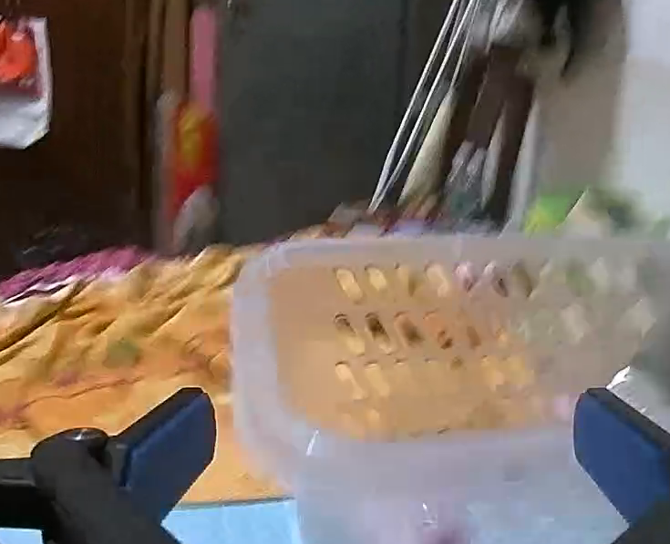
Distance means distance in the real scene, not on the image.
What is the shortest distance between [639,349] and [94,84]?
2.16m

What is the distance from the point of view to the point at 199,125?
2495 mm

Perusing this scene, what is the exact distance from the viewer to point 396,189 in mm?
1968

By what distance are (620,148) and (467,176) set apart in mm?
448

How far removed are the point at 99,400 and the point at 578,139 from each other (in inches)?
44.33

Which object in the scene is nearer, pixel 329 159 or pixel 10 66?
pixel 10 66

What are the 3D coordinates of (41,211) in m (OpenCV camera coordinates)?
(-1.046, -0.204, 2.257)

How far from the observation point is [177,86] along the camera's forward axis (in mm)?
2524

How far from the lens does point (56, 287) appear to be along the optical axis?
1.15 metres

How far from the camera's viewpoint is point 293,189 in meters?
2.74

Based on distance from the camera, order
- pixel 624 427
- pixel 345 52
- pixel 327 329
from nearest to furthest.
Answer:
pixel 624 427
pixel 327 329
pixel 345 52

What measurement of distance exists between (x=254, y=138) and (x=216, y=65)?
332mm

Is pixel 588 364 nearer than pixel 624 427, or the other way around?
pixel 624 427

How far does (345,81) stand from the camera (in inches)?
104.39

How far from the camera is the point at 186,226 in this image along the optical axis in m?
2.55

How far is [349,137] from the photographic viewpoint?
2718mm

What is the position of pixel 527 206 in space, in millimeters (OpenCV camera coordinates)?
(488, -166, 1679)

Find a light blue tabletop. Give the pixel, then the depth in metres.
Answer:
(231, 535), 0.313 metres
